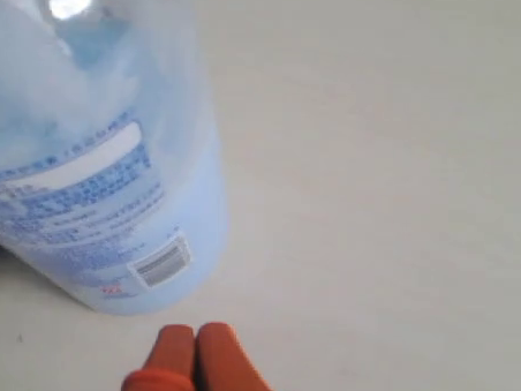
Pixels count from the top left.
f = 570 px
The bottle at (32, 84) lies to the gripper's left.
